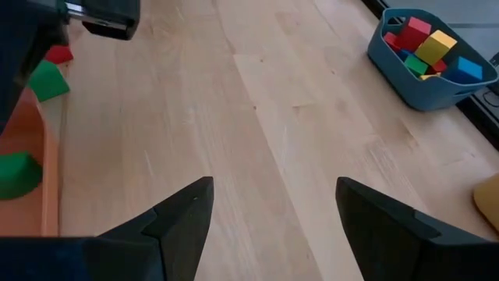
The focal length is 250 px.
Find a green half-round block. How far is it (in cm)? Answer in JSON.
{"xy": [21, 172], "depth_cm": 18.4}
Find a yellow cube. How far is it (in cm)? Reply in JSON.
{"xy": [439, 43], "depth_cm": 32.6}
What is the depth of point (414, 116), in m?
0.333
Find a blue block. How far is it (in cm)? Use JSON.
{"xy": [463, 72], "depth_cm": 30.3}
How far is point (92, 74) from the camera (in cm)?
27.4
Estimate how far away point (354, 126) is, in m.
0.304
